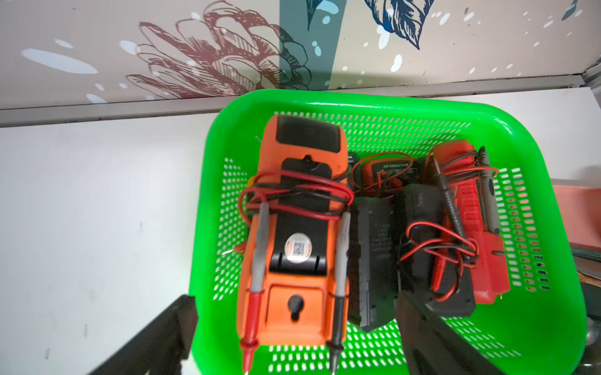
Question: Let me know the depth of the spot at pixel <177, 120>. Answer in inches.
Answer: It's roughly 12.3 inches from the lens.

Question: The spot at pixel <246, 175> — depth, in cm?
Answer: It's about 27.4 centimetres away.

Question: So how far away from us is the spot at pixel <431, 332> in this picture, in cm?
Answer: About 7.2 centimetres from the camera.

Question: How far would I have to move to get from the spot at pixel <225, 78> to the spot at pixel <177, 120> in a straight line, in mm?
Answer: They're about 94 millimetres apart.

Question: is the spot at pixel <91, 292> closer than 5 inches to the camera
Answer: no

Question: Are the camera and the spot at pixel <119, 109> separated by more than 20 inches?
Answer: no

